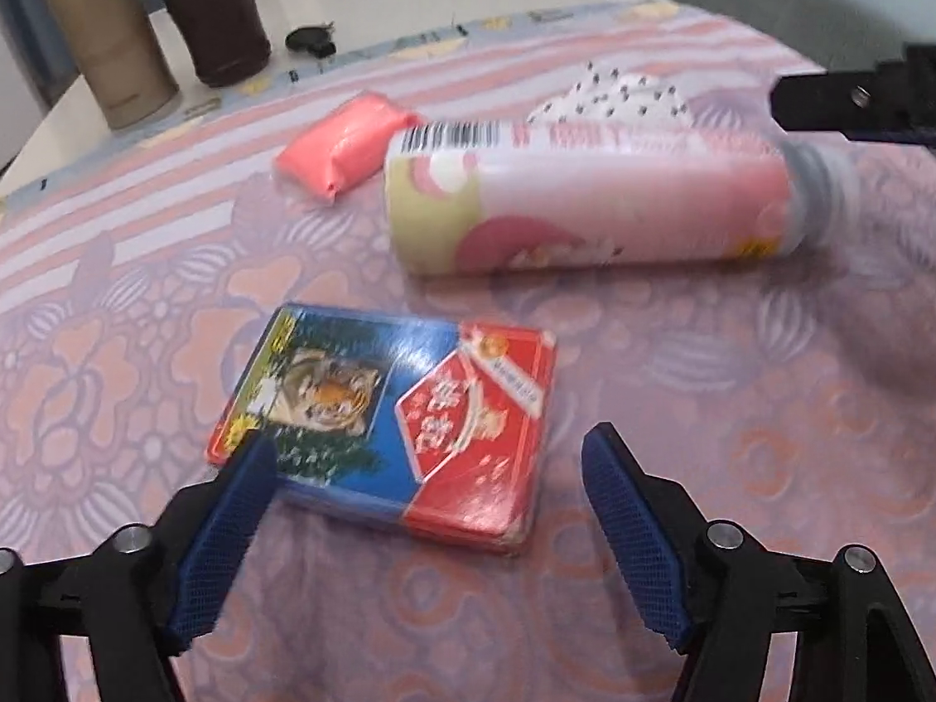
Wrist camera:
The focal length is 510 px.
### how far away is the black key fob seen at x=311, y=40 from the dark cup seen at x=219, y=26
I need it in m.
About 0.078 metres

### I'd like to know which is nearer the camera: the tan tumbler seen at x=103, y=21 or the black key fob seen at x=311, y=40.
The tan tumbler

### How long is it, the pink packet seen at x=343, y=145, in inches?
About 2.3 inches

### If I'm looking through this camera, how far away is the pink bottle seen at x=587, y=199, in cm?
About 14.2 centimetres

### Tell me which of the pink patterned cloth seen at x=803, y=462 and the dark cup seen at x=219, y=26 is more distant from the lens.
The dark cup

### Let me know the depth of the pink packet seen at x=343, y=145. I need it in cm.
About 21.6 centimetres

